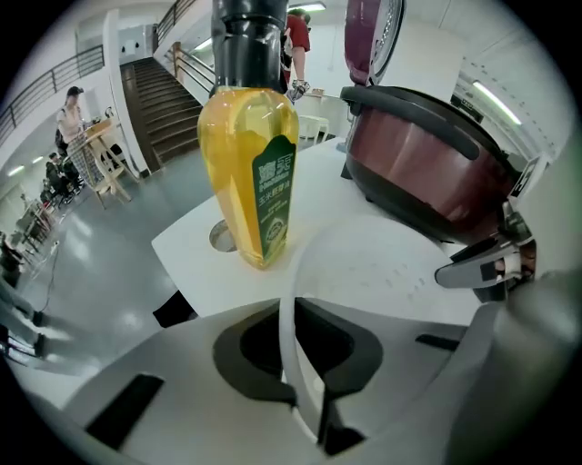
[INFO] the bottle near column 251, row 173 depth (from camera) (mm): 69
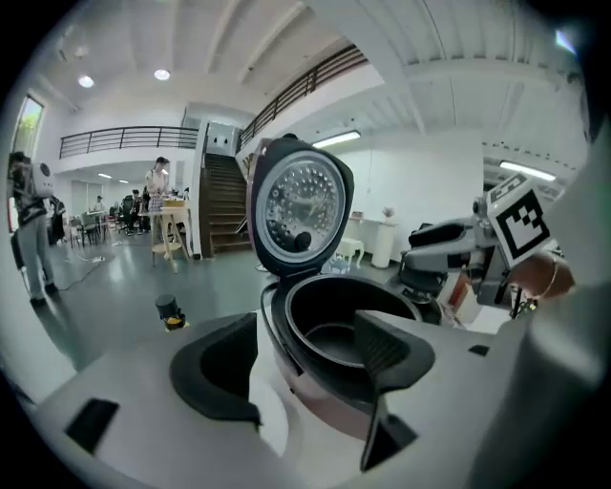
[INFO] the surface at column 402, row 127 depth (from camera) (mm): 1838
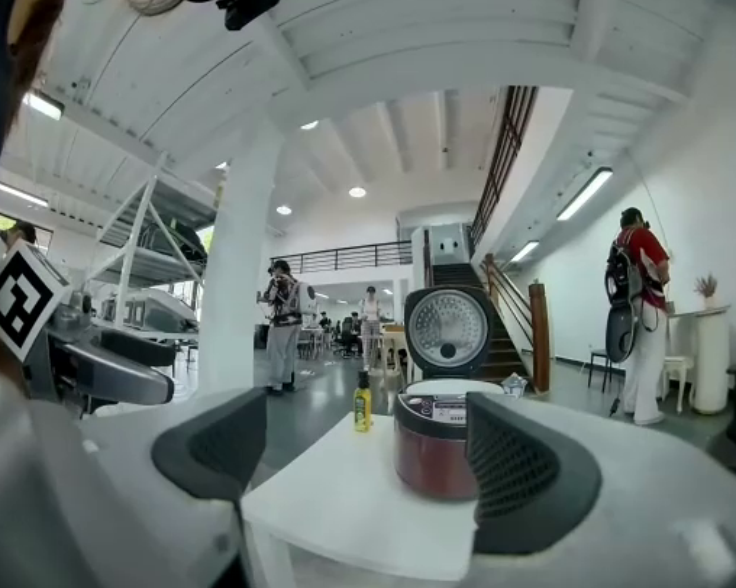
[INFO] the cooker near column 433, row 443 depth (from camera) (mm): 296
